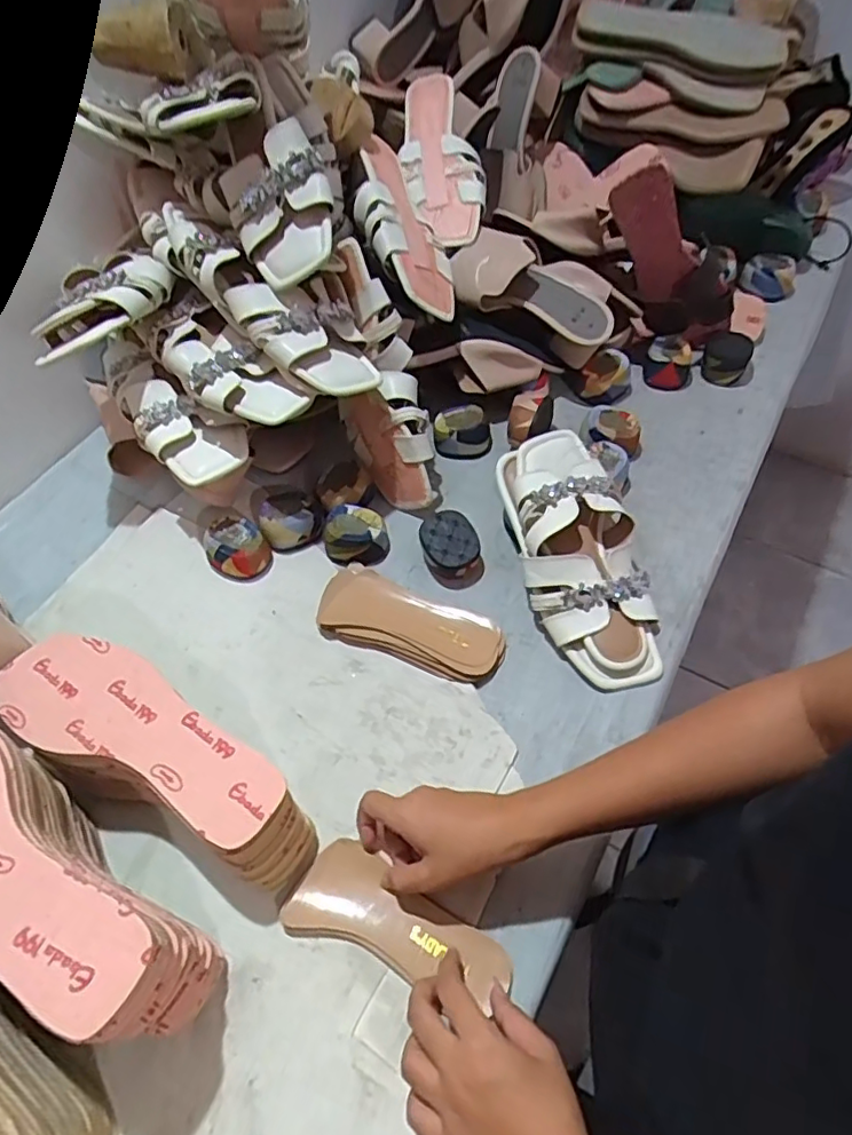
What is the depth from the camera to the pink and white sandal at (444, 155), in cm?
71.2
